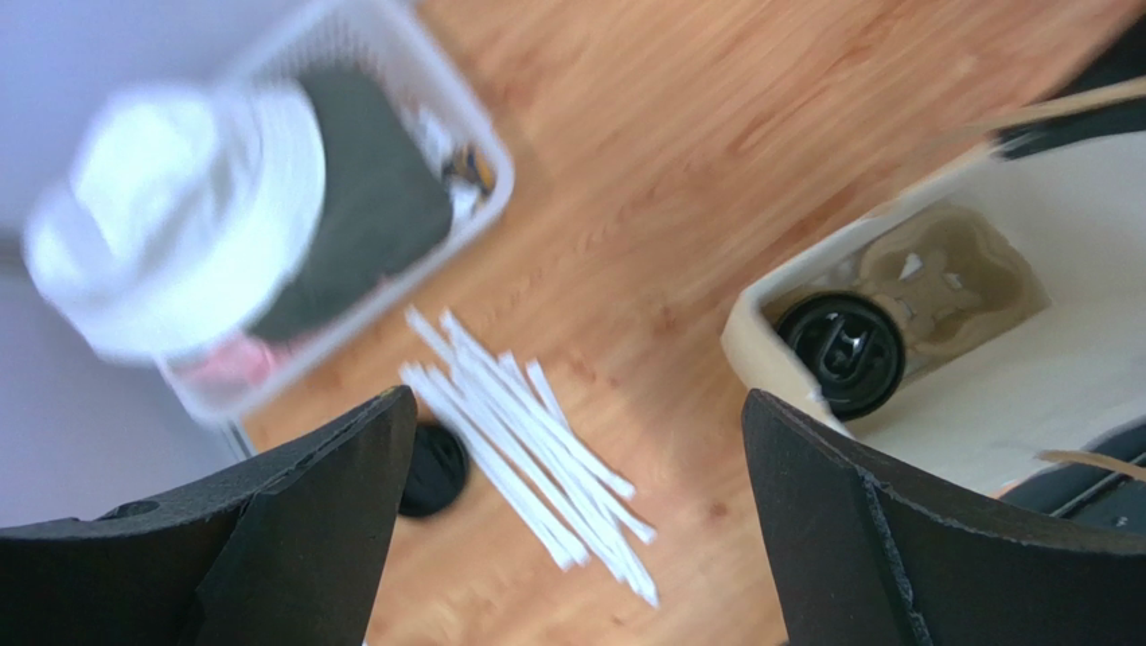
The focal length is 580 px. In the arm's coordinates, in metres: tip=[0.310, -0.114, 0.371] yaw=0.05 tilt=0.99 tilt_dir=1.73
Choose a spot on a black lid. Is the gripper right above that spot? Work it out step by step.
Black lid: pixel (837, 329)
Where the gripper would land: (649, 391)
Offset right in the image: about 0.129 m
Offset up in the image: about 0.044 m
Image right, in the arm's axes = (cos(yaw), sin(yaw)) = (cos(0.05), sin(0.05)) = (0.999, 0.050)
Image up, in the arm's axes = (-sin(yaw), cos(yaw)) = (-0.050, 0.999)
Move = offset right * image right + offset up * image up = 0.129 * (0.999, 0.050) + 0.044 * (-0.050, 0.999) = (0.127, 0.050) m
Goal = tip + move = (0.310, -0.114) + (0.127, 0.050) = (0.437, -0.064) m
Length of the move = sqrt(0.127^2 + 0.050^2) = 0.136 m
Lined up (within 0.02 m)? 0.136 >= 0.02, so no
